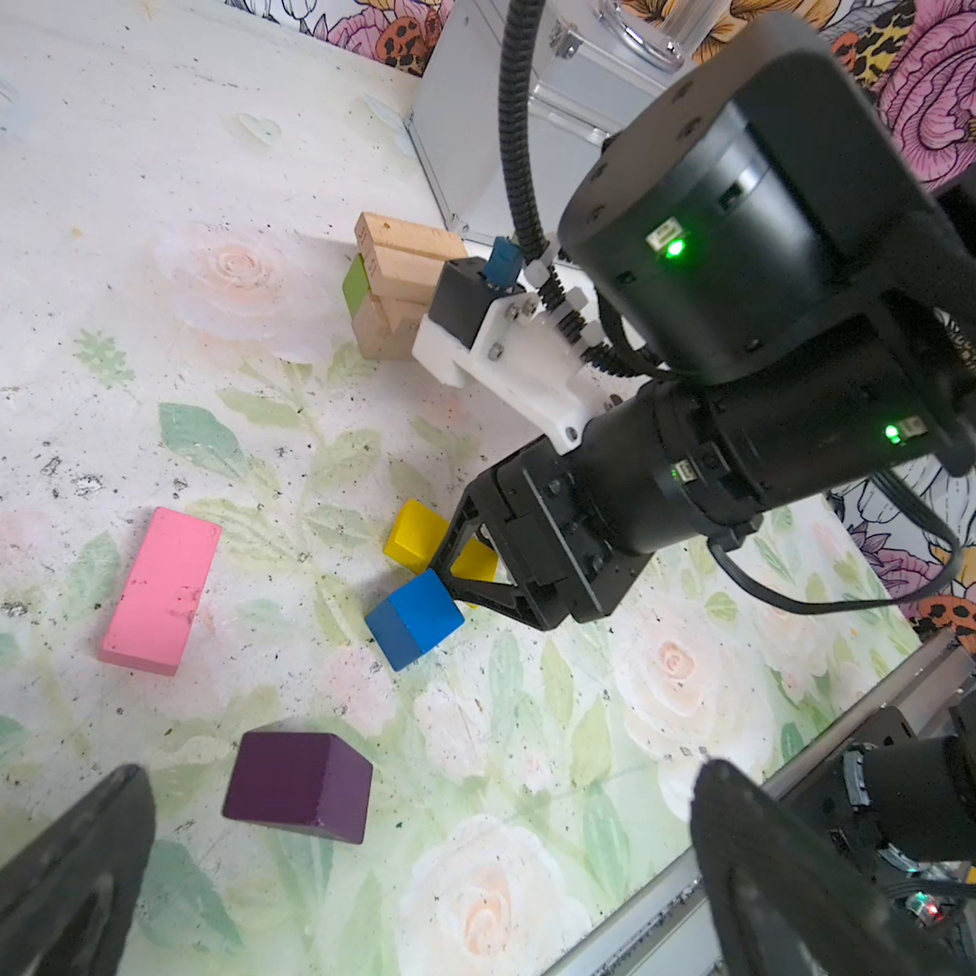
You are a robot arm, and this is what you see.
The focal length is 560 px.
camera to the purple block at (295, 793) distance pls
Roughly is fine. Looks like 21 centimeters.
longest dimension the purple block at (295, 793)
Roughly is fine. I'd guess 6 centimeters.
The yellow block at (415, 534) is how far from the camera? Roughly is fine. Approximately 30 centimeters.
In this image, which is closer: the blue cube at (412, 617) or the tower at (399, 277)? The blue cube is nearer the lens.
